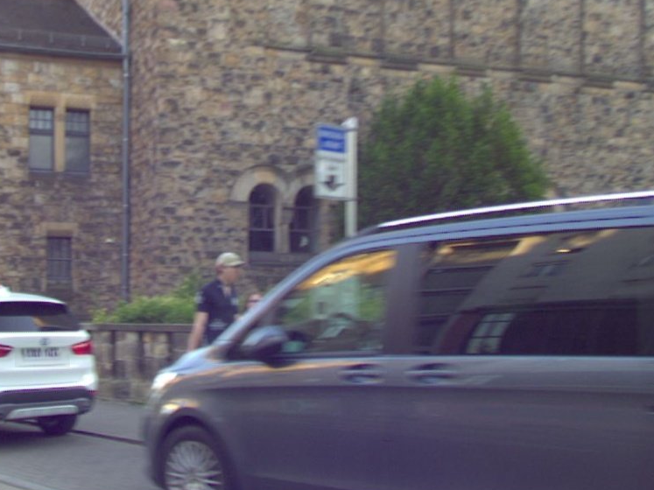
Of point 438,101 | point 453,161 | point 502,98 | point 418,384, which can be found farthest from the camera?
point 502,98

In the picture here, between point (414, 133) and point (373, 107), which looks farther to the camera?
point (373, 107)

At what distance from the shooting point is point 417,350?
4491 millimetres

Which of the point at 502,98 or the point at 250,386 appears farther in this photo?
the point at 502,98

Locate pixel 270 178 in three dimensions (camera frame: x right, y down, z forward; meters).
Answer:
(-1.19, -1.34, 18.31)

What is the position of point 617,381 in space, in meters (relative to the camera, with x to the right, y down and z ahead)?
(1.17, 0.55, 3.93)

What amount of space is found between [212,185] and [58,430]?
908 centimetres

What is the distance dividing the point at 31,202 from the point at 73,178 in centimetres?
106

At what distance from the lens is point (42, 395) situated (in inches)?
323

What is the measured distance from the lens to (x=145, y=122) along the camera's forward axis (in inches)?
714

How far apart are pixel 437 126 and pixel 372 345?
13.3 m

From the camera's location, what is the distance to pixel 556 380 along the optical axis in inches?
158

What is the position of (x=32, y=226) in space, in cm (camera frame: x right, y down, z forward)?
(-634, -43, 1817)

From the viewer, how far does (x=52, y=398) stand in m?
8.29

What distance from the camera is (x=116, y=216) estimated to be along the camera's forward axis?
19.1 meters

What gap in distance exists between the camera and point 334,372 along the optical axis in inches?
189

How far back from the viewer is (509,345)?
428 centimetres

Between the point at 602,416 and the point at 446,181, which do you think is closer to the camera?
the point at 602,416

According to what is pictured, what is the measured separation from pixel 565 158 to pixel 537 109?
4.24 feet

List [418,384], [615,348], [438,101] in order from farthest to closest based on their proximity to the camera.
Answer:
[438,101] > [418,384] > [615,348]

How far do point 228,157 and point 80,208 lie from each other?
3575mm

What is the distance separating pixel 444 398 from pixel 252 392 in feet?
4.08

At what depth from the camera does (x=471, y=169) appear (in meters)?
16.9
